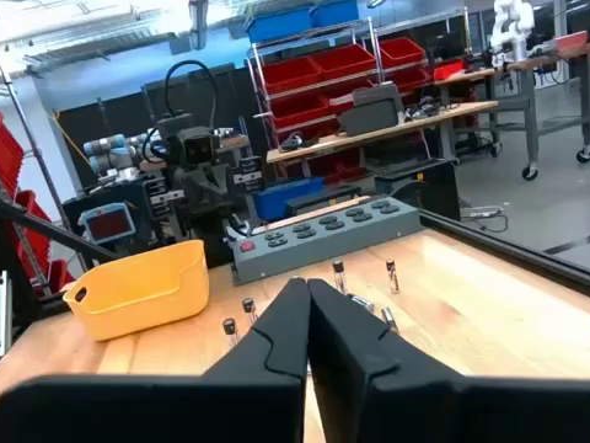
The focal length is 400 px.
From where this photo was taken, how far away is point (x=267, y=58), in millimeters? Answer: Its depth is about 3590mm.
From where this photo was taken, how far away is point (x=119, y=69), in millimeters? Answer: Its depth is about 3989mm.
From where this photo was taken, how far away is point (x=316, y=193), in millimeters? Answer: Its depth is about 2509mm.
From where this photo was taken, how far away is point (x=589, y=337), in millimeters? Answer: Its depth is about 361mm.
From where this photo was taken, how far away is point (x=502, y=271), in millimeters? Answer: Its depth is about 502mm.
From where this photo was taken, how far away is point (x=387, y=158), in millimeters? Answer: Its depth is about 3397mm.
